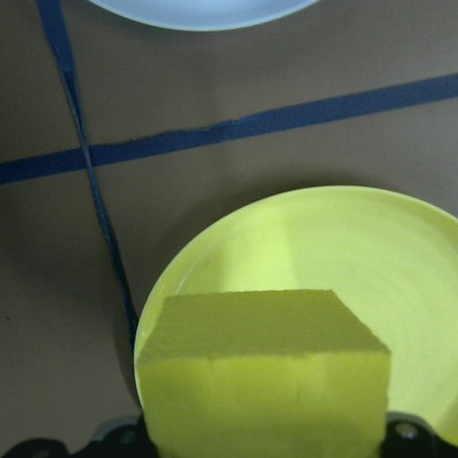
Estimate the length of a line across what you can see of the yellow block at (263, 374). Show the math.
True size ≈ 6.2 cm
Opposite edges: (138, 374), (389, 374)
Size in pixels = 389 - 138 = 251 px
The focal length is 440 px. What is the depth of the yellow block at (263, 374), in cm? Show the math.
Depth = focal length · true size / size in pixels = 440 · 6.2 / 251 = 10.9 cm
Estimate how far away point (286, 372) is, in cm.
10.7
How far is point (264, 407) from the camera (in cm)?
11.0
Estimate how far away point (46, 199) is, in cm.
23.0
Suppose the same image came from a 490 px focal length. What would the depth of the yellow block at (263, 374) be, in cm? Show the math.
Depth = focal length · true size / size in pixels = 490 · 6.2 / 251 = 12.1 cm
